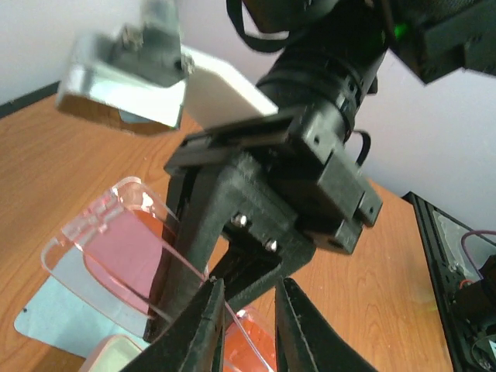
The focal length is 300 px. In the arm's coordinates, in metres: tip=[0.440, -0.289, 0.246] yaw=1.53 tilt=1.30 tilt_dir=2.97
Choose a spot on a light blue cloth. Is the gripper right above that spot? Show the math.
Light blue cloth: pixel (56, 318)
Going straight down, the gripper lands: below the picture
Error right in the picture ≈ -0.084 m
Error up in the picture ≈ 0.070 m
Picture right, in the arm's axes = (cos(yaw), sin(yaw)) = (cos(1.53), sin(1.53)) = (0.041, 0.999)
Picture up, in the arm's axes = (-sin(yaw), cos(yaw)) = (-0.999, 0.041)
Move = error right · picture right + error up · picture up = -0.084 · (0.041, 0.999) + 0.070 · (-0.999, 0.041) = (-0.073, -0.081) m
New position = tip + move = (0.440, -0.289) + (-0.073, -0.081) = (0.367, -0.370) m
Length of the move = √((-0.073)² + (-0.081)²) = 0.109 m
Lined up (within 0.02 m)? 0.109 ≥ 0.02, so no
